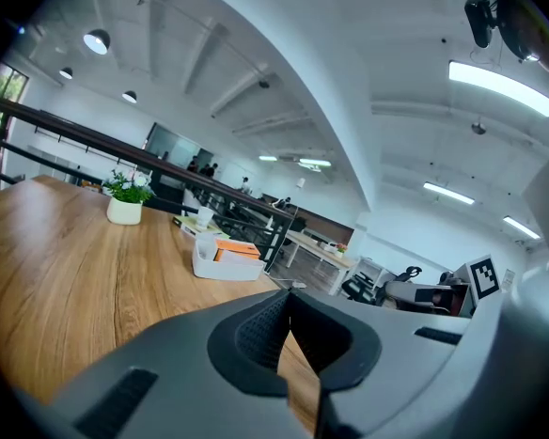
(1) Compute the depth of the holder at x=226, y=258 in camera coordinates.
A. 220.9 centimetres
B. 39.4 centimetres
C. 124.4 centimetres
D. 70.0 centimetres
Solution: B. 39.4 centimetres
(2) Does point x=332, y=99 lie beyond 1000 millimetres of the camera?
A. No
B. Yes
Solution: B. Yes
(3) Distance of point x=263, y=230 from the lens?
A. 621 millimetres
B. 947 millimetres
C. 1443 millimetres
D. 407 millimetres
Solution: C. 1443 millimetres
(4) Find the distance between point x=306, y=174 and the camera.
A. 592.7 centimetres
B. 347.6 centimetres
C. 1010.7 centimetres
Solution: A. 592.7 centimetres
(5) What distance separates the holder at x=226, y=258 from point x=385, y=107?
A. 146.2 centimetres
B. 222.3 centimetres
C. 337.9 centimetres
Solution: C. 337.9 centimetres
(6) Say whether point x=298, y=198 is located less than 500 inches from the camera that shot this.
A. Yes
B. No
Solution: A. Yes
